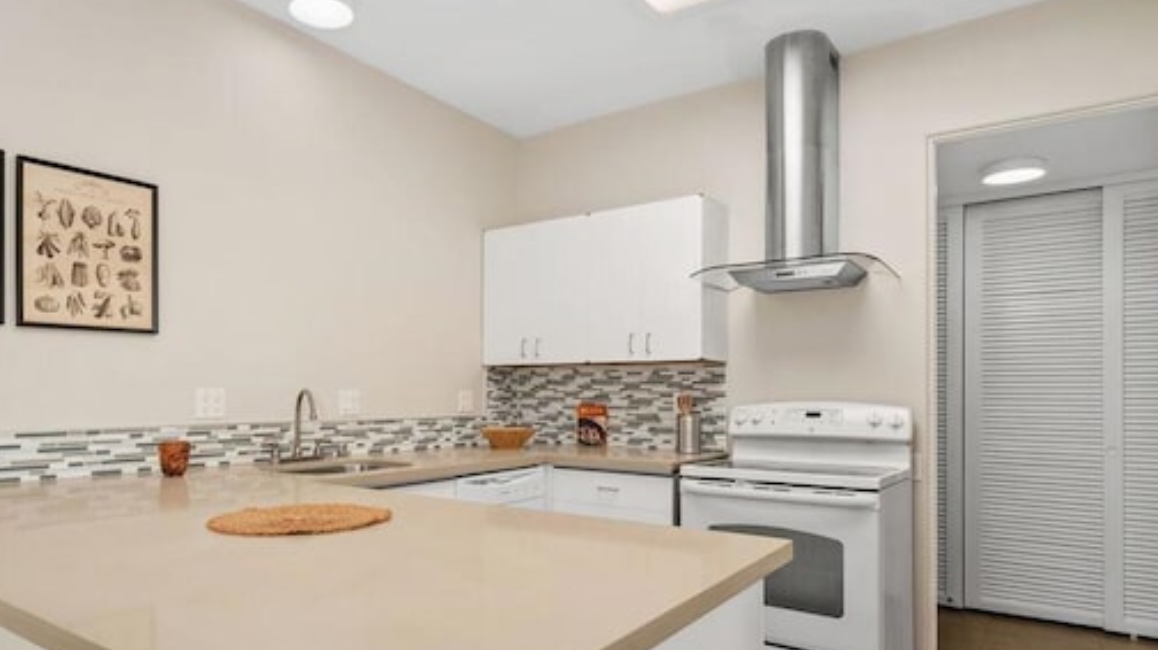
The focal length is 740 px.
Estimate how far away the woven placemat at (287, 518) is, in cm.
146.6
